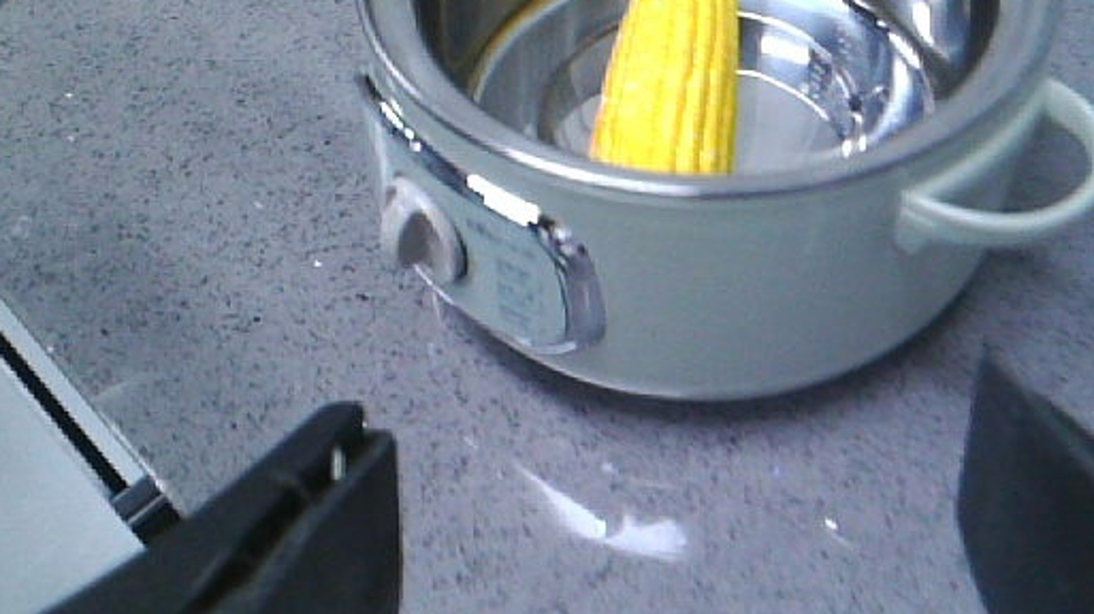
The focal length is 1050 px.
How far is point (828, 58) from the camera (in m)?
0.445
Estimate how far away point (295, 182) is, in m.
0.469
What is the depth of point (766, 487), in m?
0.374
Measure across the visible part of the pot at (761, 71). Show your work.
Actual span ≈ 21.2 cm
Edges: (372, 120), (1051, 36)
Span in the image = sqrt((1051 - 372)^2 + (120 - 36)^2) = 684 px
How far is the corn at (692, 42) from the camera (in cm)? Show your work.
Actual span ≈ 4.5 cm
Edges: (616, 40), (736, 44)
Span in the image = sqrt((736 - 616)^2 + (44 - 40)^2) = 120 px
Distance = focal length * actual span / span in the image = 1050 * 4.5 / 120 = 39.4 cm
